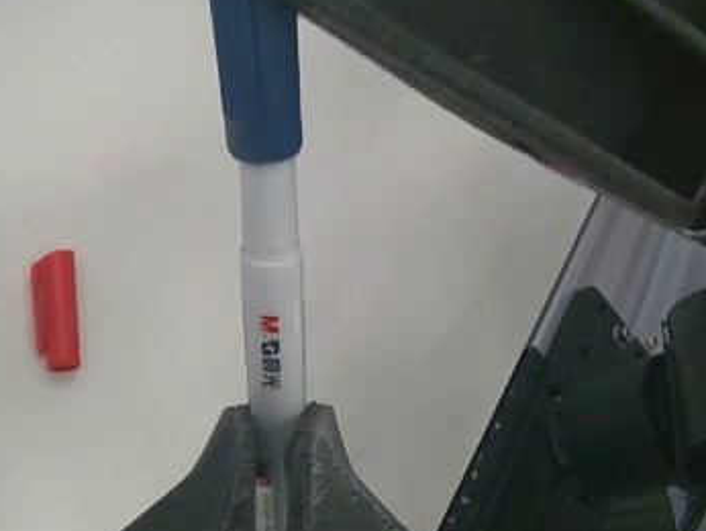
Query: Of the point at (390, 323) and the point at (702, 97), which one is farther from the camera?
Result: The point at (390, 323).
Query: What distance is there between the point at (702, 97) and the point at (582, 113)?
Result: 2.0 centimetres.
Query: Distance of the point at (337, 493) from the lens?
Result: 9.9 centimetres.
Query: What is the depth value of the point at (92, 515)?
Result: 25.5 centimetres.
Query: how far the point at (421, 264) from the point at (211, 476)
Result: 30.8 centimetres.
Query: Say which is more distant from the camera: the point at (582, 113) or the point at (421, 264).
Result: The point at (421, 264).
